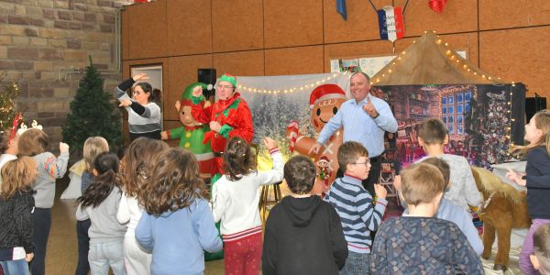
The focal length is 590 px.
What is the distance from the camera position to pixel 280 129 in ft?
24.7

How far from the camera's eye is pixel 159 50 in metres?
10.5

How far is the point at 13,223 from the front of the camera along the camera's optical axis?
11.8 feet

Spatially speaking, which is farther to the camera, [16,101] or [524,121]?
[16,101]

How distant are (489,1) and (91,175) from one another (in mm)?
4823

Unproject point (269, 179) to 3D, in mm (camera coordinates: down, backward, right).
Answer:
(255, -3625, -31)

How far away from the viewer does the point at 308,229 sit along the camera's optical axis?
108 inches

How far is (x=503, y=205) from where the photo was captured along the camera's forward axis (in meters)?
4.51

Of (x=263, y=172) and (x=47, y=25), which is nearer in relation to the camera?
(x=263, y=172)

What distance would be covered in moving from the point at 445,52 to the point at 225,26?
14.2ft

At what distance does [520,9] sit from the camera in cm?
645

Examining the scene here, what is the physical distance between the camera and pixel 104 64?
11039 millimetres

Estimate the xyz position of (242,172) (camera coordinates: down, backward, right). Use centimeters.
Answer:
(21, -352, -19)

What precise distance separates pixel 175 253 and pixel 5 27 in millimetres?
8155

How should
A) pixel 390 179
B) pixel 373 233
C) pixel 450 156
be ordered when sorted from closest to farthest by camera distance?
1. pixel 450 156
2. pixel 373 233
3. pixel 390 179

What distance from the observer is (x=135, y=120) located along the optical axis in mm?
5559

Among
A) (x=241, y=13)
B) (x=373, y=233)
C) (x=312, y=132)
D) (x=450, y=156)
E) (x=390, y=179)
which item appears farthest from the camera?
(x=241, y=13)

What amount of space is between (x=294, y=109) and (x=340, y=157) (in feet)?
13.4

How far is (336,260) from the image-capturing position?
2814 mm

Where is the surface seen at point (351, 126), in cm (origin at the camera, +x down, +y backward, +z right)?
(-10, -504, 65)

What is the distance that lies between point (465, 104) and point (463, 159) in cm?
208

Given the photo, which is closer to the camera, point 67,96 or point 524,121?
point 524,121

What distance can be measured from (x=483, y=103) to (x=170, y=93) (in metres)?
6.23
